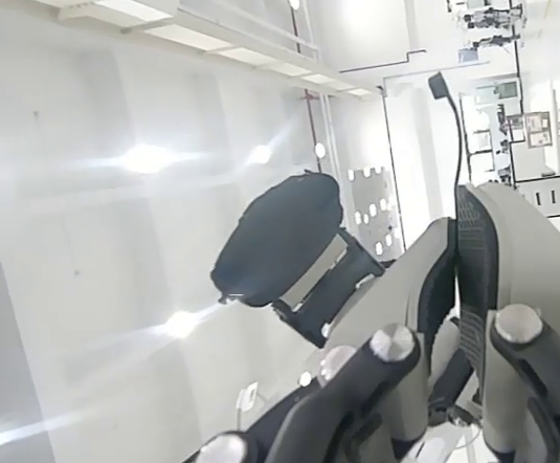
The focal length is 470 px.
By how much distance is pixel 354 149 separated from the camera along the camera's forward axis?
26.170 feet

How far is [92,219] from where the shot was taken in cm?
503.6

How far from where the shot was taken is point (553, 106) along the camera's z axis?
2.354 meters

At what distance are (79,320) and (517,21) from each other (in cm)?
608.2

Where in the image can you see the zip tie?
(438, 87)

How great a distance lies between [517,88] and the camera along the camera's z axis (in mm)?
6126

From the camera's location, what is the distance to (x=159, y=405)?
524.1 centimetres

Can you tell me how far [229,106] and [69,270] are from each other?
2.743 metres

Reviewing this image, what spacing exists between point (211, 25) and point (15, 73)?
1.835 metres

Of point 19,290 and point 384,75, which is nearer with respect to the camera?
point 19,290

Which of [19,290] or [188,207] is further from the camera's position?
[188,207]

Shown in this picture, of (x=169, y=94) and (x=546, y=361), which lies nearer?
(x=546, y=361)

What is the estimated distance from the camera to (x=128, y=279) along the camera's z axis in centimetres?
521.2

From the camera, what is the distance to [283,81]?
750.3 centimetres

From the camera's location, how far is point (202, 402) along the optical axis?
5575 millimetres

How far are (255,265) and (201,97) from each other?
6232 mm

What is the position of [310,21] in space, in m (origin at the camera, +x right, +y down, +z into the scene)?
(0.516, -3.315, 7.530)

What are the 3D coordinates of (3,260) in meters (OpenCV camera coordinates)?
(-1.872, 0.193, 4.508)
